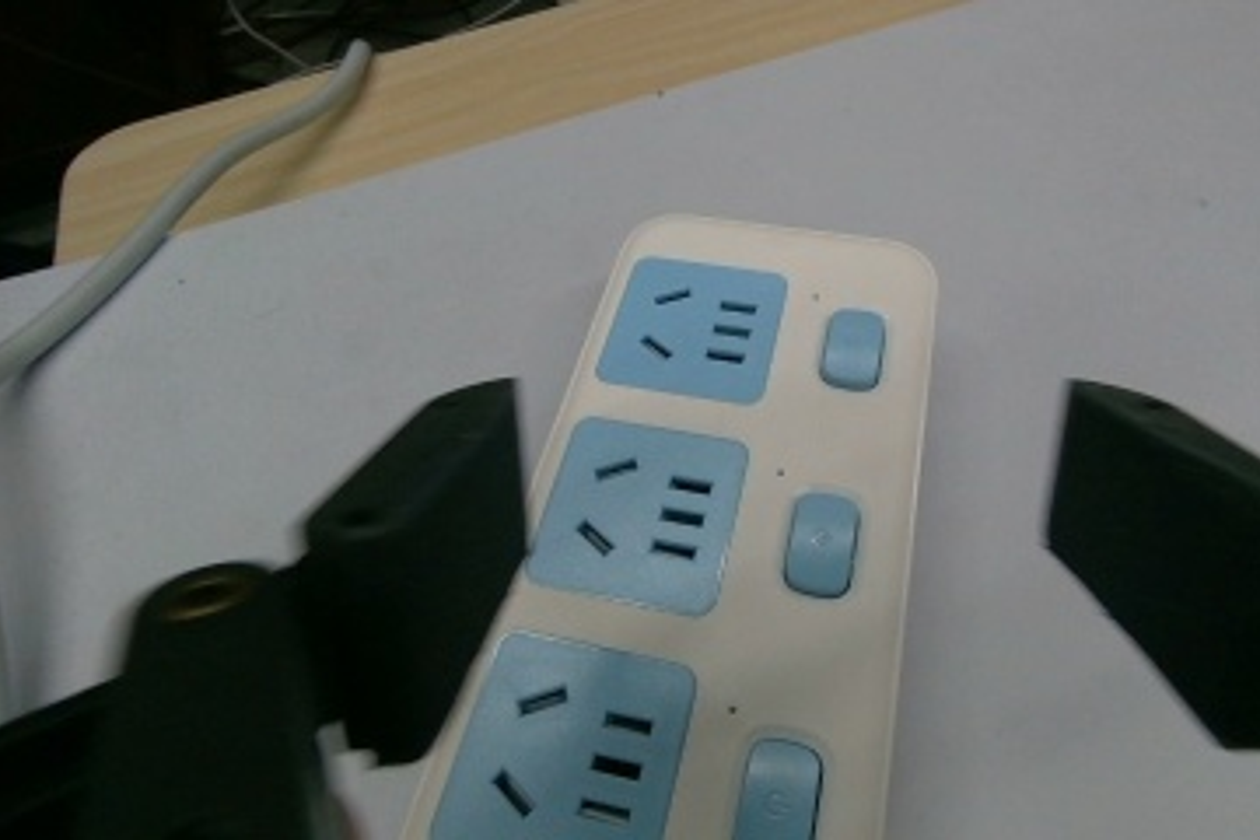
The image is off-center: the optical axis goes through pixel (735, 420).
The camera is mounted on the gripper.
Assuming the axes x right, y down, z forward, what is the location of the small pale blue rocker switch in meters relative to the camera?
[0.015, 0.021, 0.131]
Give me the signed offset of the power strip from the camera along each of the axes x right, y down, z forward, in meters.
[-0.003, 0.021, 0.132]
